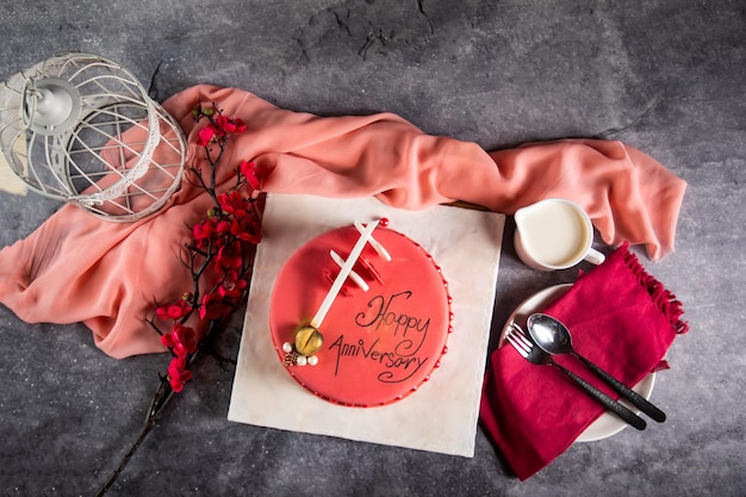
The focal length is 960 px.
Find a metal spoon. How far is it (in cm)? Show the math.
Location: (563, 345)
Opposite edges: (528, 317), (665, 420)
Size in the image = sqrt((665 - 528)**2 + (420 - 317)**2) = 171 px
True size ~ 18.6 cm
Depth = focal length * true size / size in the image = 960 * 18.6 / 171 = 104.4 cm
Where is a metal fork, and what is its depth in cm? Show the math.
Location: (547, 360)
Opposite edges: (508, 331), (644, 427)
Size in the image = sqrt((644 - 508)**2 + (427 - 331)**2) = 166 px
True size ~ 18.0 cm
Depth = focal length * true size / size in the image = 960 * 18.0 / 166 = 104.1 cm
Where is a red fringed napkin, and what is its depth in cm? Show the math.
Location: (600, 335)
Opposite edges: (499, 449), (657, 280)
Size in the image = sqrt((657 - 499)**2 + (449 - 280)**2) = 231 px
True size ~ 25.3 cm
Depth = focal length * true size / size in the image = 960 * 25.3 / 231 = 105.1 cm
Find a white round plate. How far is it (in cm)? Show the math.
Location: (605, 418)
Opposite edges: (529, 297), (625, 427)
Size in the image = sqrt((625 - 529)**2 + (427 - 297)**2) = 162 px
True size ~ 17.6 cm
Depth = focal length * true size / size in the image = 960 * 17.6 / 162 = 104.3 cm
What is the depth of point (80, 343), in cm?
111.5
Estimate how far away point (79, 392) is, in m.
1.109
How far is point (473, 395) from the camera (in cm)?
104.6
